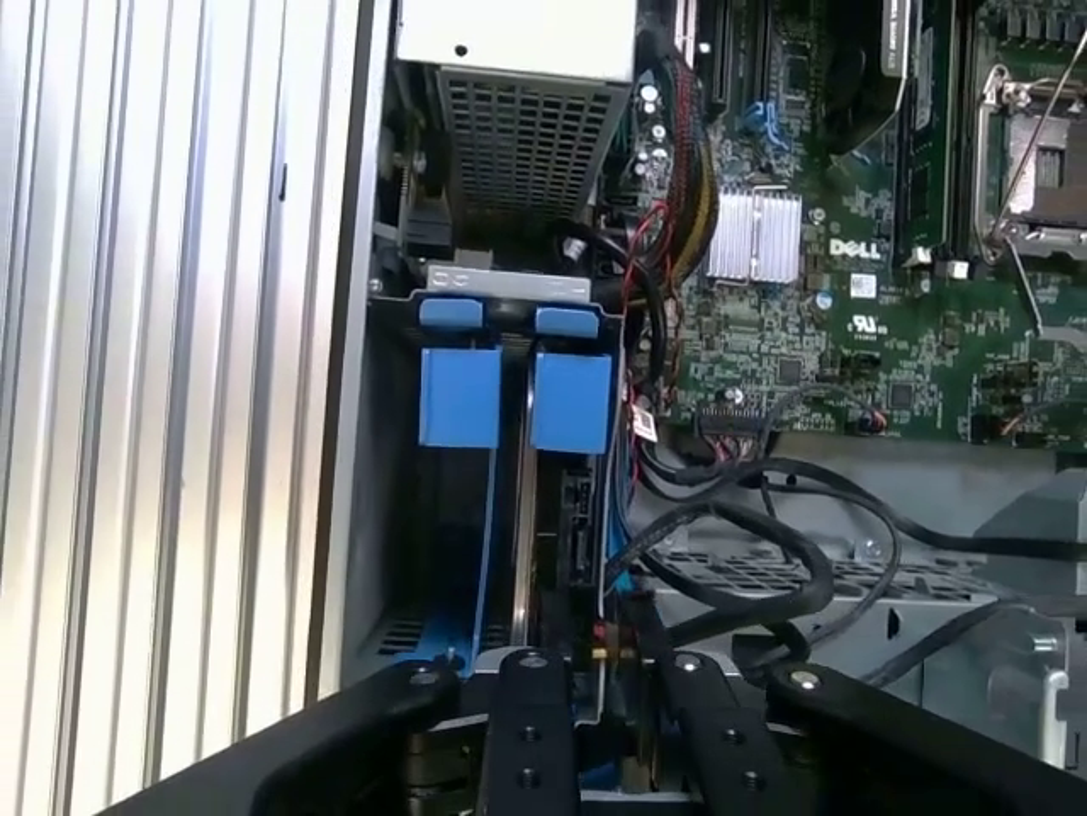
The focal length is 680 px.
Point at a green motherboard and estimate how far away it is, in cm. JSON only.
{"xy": [938, 347], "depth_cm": 33.4}
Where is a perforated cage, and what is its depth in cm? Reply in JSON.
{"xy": [530, 135], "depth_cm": 20.8}
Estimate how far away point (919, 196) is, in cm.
31.9
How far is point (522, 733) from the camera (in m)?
0.090
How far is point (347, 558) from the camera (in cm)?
16.4
